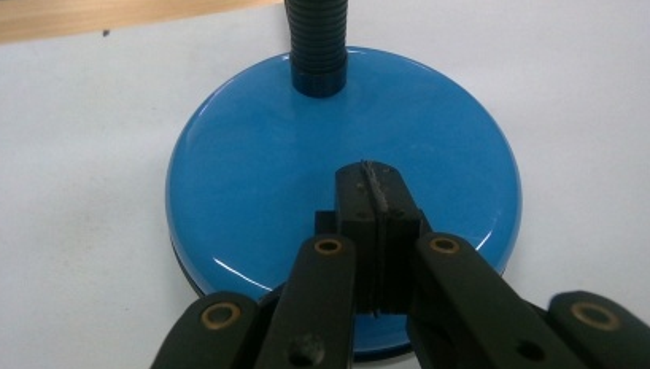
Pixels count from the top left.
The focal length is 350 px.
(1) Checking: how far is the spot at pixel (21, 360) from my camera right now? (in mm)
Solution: Somewhere near 116 mm.
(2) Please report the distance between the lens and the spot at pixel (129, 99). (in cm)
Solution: It's about 18.5 cm away.
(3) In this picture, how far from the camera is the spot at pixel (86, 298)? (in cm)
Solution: Its depth is about 12.7 cm.
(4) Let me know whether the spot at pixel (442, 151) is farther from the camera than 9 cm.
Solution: Yes.
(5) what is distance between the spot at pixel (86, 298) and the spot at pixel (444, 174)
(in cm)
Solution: Around 13.9 cm.
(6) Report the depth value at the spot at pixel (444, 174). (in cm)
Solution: 12.4 cm, roughly.
